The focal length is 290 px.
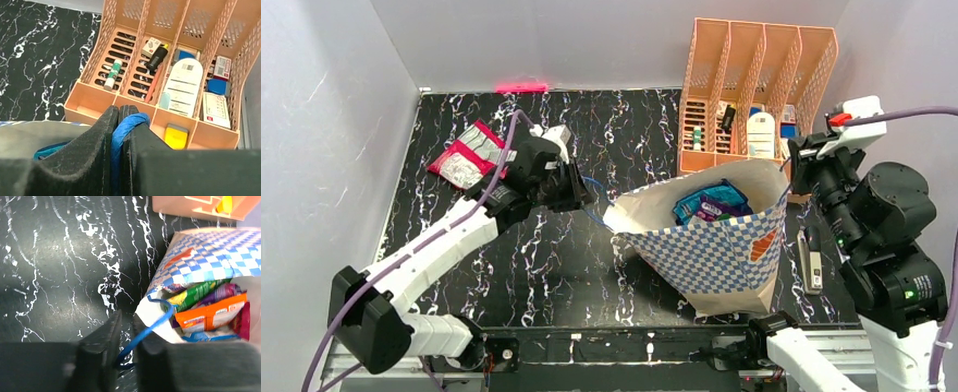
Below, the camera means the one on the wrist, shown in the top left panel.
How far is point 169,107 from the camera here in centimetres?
60.7

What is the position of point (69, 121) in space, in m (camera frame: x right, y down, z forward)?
(-0.115, 0.043, 0.553)

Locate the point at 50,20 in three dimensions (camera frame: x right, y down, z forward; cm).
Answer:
(-21.3, -20.4, 75.1)

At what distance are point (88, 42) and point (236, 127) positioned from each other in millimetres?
409

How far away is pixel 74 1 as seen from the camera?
0.785 metres

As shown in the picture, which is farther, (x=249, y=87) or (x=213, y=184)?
(x=249, y=87)

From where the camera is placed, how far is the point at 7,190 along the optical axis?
35mm

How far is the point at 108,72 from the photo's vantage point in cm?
67.5

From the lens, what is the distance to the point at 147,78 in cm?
68.2

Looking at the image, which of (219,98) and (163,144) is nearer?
(163,144)

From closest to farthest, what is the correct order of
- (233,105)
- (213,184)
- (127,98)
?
(213,184) < (127,98) < (233,105)

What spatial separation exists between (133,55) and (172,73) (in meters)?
0.095

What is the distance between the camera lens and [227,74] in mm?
691

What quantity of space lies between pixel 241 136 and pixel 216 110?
121mm

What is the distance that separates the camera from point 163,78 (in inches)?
24.91

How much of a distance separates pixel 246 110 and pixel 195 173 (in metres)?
0.723

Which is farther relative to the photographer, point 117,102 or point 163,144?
point 117,102

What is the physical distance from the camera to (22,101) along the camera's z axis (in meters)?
0.617

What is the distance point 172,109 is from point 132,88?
11.1 centimetres

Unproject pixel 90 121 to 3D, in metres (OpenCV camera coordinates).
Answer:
(-0.072, 0.043, 0.534)

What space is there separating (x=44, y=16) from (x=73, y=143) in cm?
73.1

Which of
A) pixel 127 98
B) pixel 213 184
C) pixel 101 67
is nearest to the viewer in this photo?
pixel 213 184

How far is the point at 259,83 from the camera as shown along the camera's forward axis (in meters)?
0.670
